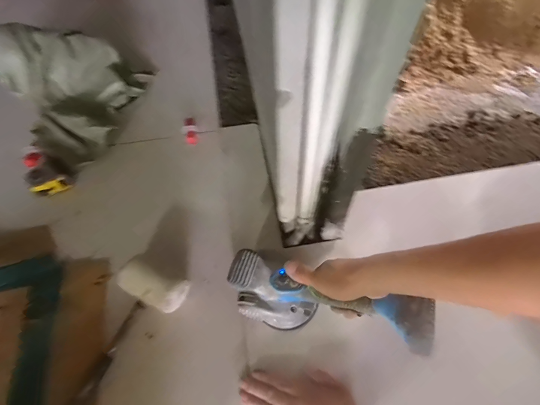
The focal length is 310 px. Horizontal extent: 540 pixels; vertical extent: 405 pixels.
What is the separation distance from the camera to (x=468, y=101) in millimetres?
877

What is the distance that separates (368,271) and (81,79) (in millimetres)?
824

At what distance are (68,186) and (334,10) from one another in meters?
0.66

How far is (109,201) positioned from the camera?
73.0 centimetres

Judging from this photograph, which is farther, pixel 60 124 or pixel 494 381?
pixel 60 124

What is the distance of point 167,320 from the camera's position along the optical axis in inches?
20.87

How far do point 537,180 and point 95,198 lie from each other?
0.97m

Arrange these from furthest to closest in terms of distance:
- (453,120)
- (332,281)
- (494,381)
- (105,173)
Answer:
(453,120) > (105,173) > (494,381) > (332,281)

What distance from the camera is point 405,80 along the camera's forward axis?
90.0 cm

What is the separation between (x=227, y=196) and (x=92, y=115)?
386 millimetres

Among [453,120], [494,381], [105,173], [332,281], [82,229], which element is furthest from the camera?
[453,120]

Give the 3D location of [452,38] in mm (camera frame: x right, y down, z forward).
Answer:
(550, -494, 930)

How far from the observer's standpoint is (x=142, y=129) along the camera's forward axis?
825 mm

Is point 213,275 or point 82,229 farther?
point 82,229

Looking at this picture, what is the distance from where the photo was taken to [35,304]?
547mm

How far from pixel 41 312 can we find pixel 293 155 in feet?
1.70

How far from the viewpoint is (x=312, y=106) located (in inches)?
13.01

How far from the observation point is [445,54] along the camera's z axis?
927 mm

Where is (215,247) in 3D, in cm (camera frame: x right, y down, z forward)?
(-10.5, 8.8, 61.1)

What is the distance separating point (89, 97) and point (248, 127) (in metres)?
0.38

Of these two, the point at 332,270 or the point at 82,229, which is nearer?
the point at 332,270

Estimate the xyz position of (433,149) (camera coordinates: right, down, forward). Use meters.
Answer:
(0.392, -0.128, 0.737)

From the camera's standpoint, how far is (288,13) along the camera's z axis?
23.0cm
